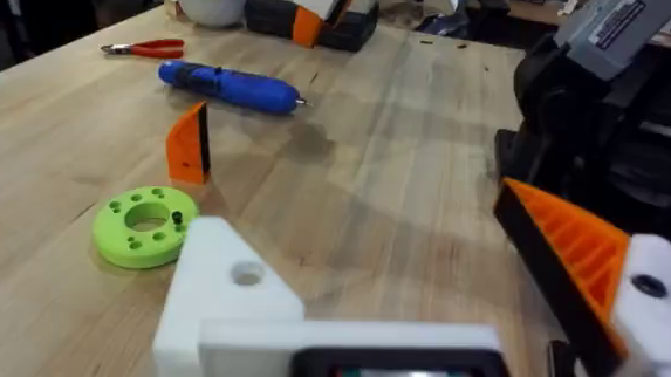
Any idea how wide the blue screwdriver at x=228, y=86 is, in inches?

Something like 1.8 inches.

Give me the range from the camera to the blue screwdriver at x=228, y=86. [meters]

Depth: 0.571 meters.

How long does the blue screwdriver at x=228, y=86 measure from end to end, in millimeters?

Estimated 215 millimeters.

